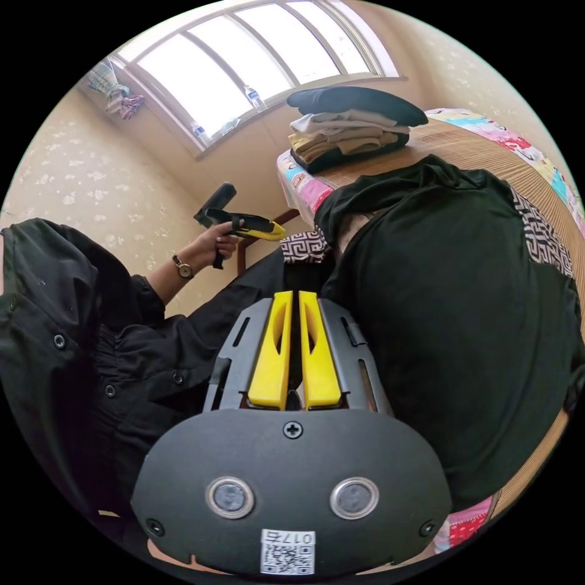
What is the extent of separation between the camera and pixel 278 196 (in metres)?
1.773

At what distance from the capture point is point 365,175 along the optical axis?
37.6 centimetres

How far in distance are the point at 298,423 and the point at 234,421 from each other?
0.021 meters

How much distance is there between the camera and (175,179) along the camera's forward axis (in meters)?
1.341

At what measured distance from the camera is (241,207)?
180.0 centimetres

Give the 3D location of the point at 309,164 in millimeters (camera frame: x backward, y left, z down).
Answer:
(-501, -61, -484)

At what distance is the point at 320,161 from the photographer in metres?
0.491

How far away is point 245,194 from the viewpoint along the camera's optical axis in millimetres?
1680

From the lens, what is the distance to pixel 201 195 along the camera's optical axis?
1599 mm

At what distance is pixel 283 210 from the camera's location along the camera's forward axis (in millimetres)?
1948

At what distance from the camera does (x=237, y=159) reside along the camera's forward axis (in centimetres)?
132.1

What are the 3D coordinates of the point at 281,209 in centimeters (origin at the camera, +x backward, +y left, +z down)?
(-192.7, 13.5, -110.2)

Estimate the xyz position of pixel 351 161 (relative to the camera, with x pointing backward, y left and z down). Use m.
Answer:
(-0.461, -0.207, -0.478)
